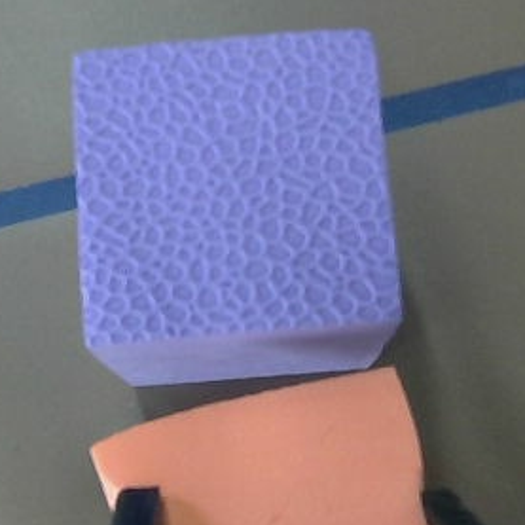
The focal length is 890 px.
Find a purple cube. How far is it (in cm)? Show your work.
Location: (237, 230)
Edge pixels: (79, 220), (389, 196)
Span in the image = √((389 − 79)² + (220 − 196)²) = 311 px
Actual span ≈ 5.8 cm
Distance from the camera = focal length × actual span ÷ span in the image = 890 × 5.8 ÷ 311 = 16.6 cm
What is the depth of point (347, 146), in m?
0.168
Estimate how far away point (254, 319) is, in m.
0.162
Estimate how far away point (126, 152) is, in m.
0.170
